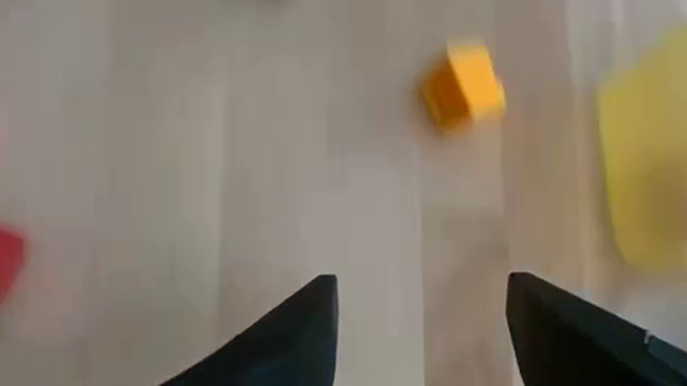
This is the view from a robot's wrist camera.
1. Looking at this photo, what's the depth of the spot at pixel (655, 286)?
26.8 cm.
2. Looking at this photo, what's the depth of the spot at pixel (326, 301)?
8.9 cm.
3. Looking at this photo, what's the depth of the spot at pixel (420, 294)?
22.9 cm.
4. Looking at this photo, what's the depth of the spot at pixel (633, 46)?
29.5 cm.
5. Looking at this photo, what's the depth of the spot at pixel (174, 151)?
21.2 cm.
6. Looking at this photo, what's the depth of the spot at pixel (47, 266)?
19.1 cm.
